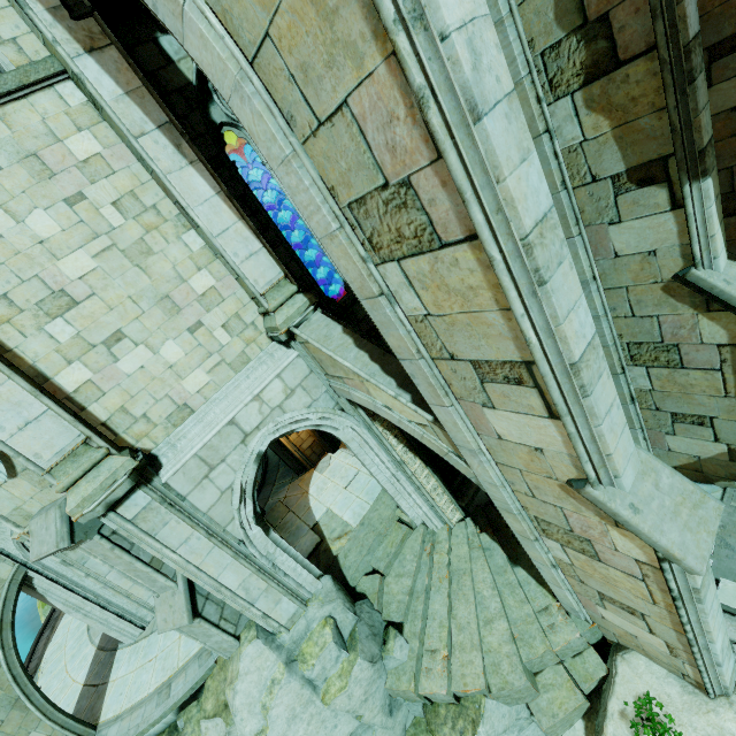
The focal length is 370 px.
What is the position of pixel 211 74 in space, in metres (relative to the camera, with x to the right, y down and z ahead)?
(-1.43, -2.68, 3.36)

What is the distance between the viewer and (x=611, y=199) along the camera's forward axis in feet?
19.4

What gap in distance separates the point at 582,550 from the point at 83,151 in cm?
975

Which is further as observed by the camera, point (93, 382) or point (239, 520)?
point (239, 520)

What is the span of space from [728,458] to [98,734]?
17.5 metres

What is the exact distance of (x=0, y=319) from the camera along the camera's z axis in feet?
17.1

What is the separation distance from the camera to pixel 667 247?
5.87 m

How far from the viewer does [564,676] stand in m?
7.54

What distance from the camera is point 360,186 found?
3262mm

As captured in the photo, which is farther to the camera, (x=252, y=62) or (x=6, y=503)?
(x=6, y=503)

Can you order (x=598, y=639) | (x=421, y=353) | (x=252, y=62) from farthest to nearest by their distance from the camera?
(x=598, y=639) > (x=421, y=353) > (x=252, y=62)

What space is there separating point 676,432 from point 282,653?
31.7ft

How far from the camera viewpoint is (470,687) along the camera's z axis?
7371 mm

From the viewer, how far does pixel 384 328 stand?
180 inches

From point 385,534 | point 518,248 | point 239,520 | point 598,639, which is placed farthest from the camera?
point 385,534

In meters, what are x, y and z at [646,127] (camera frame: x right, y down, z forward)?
(3.80, -3.29, 5.02)

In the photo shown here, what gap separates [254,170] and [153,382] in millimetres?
4809

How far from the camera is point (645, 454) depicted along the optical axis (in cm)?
433

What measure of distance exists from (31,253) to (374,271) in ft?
17.1

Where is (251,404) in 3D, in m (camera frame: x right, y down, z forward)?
(-2.21, 0.69, 6.98)

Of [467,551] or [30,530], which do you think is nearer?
[30,530]

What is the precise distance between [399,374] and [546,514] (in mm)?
3084

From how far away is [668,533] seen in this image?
3967 mm
